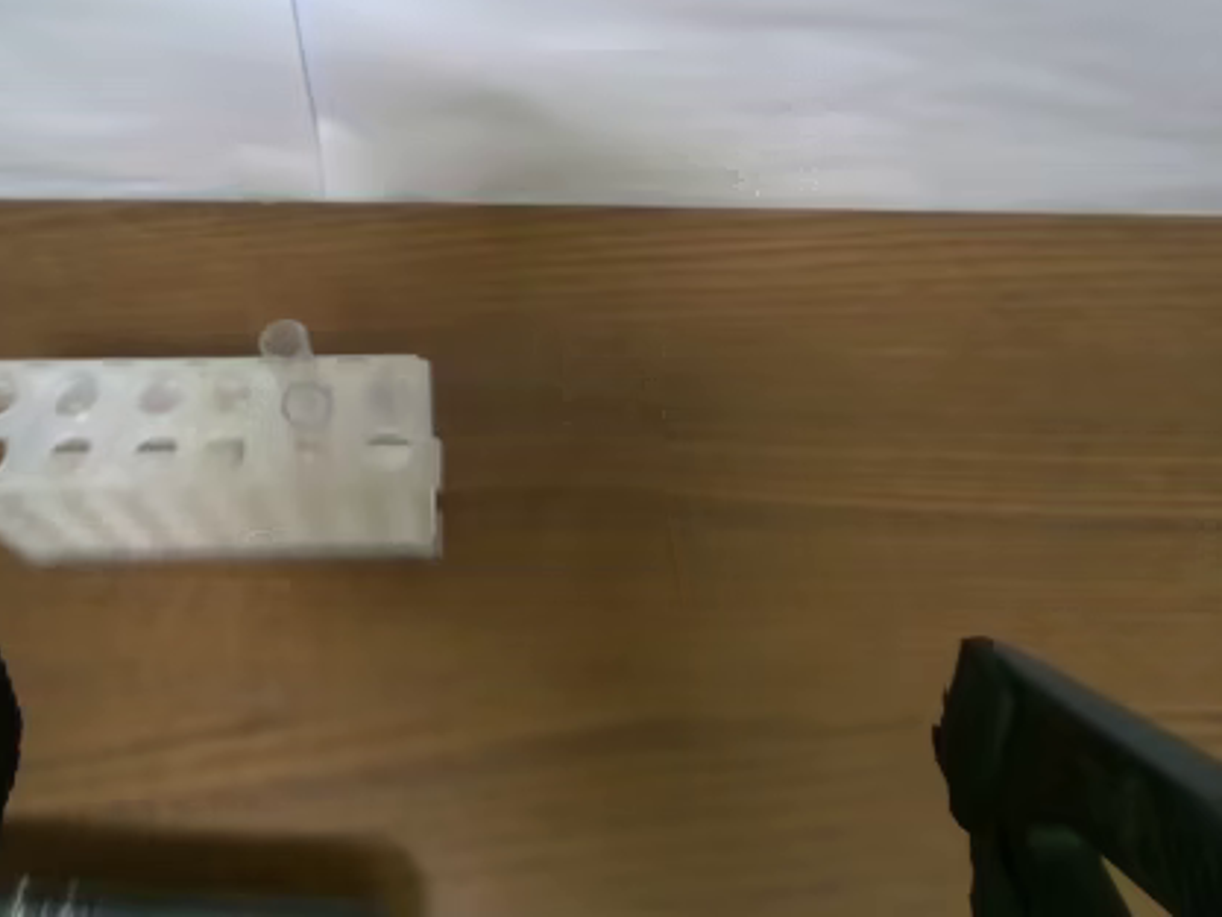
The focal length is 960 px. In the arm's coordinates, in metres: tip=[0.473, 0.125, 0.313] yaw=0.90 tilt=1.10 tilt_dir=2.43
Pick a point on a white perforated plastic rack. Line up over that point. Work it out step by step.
White perforated plastic rack: pixel (221, 458)
Going straight down, the gripper lands at: (478, 856)
Gap right in the picture: about -0.102 m
Gap up in the picture: about 0.128 m
Picture right, in the arm's axes = (cos(yaw), sin(yaw)) = (cos(0.90), sin(0.90)) = (0.622, 0.783)
Picture up, in the arm's axes = (-sin(yaw), cos(yaw)) = (-0.783, 0.622)
Move = gap right * picture right + gap up * picture up = -0.102 * (0.622, 0.783) + 0.128 * (-0.783, 0.622) = (-0.164, 0.000) m
Goal = tip + move = (0.473, 0.125) + (-0.164, 0.000) = (0.309, 0.125) m
Distance to move = sqrt((-0.164)^2 + 0.000^2) = 0.164 m
Already lined up (within 0.02 m)? 0.164 >= 0.02, so no
